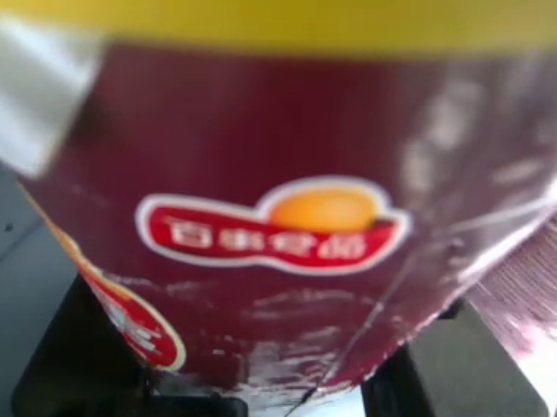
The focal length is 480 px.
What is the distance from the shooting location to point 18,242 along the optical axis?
25.8cm

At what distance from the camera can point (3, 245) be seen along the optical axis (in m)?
0.249

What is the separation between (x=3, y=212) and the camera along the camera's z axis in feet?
0.780

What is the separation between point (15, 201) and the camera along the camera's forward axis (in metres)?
0.242
